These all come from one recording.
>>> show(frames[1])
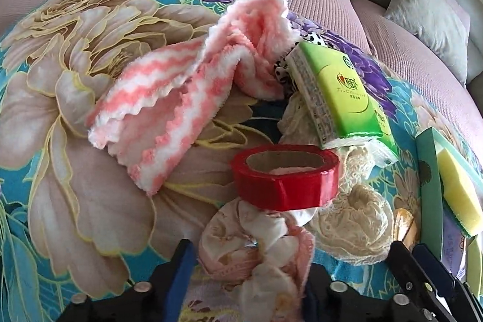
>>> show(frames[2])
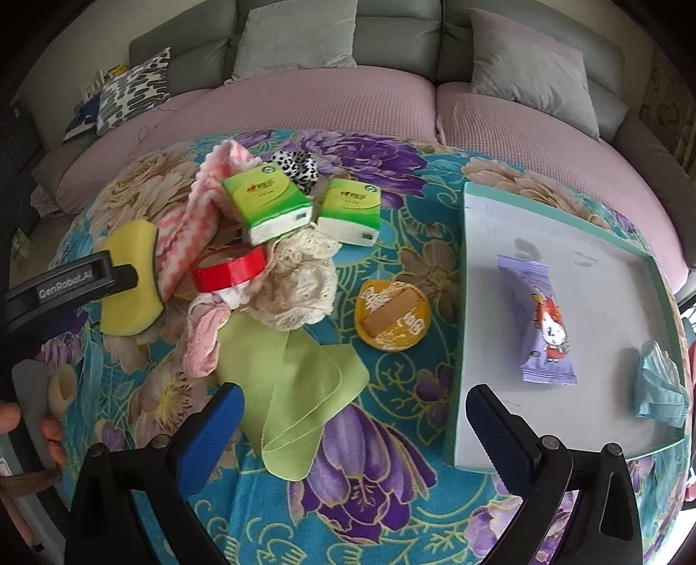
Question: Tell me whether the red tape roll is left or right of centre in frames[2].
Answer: left

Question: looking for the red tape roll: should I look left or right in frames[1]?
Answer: right

